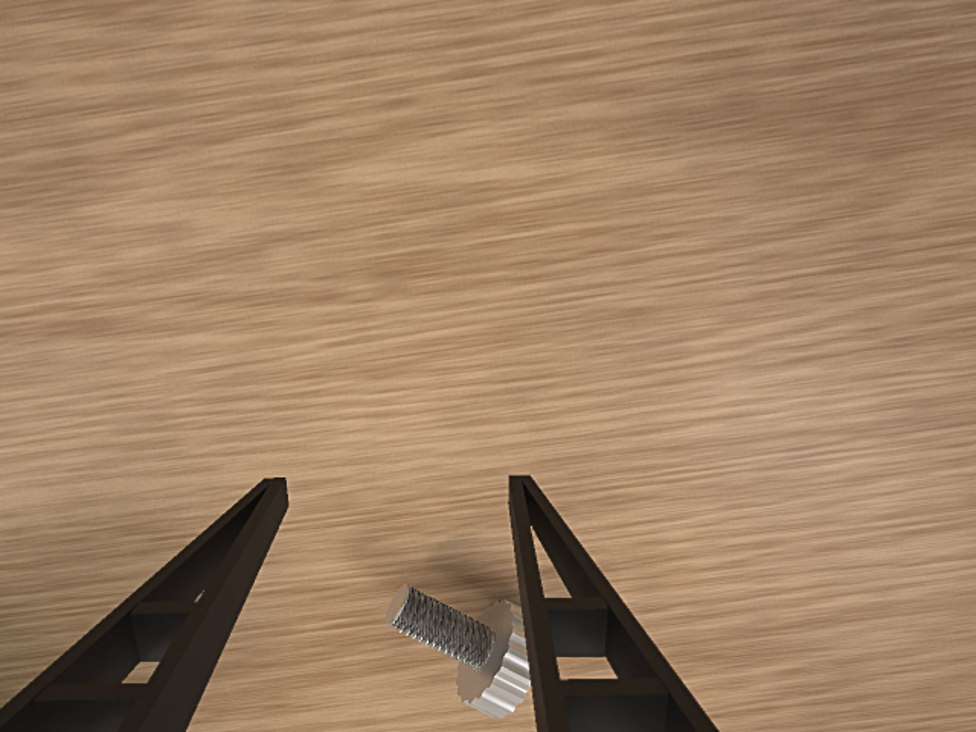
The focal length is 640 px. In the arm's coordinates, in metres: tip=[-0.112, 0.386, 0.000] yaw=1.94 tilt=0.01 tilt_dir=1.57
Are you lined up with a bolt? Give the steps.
Bolt: pixel (471, 644)
Spot straight below the gripper: (421, 346)
Gap right in the picture ≈ 0.012 m
Gap up in the picture ≈ -0.077 m
Picture right, in the arm's axes = (cos(yaw), sin(yaw)) = (cos(1.94), sin(1.94)) = (-0.361, 0.933)
Picture up, in the arm's axes = (-sin(yaw), cos(yaw)) = (-0.933, -0.361)
Move = gap right × picture right + gap up × picture up = 0.012 × (-0.361, 0.933) + (-0.077) × (-0.933, -0.361) = (0.068, 0.039) m
New position = tip + move = (-0.112, 0.386) + (0.068, 0.039) = (-0.044, 0.425) m
Distance to move = √(0.068² + 0.039²) = 0.078 m
Lined up (within 0.02 m)? 0.078 ≥ 0.02, so no
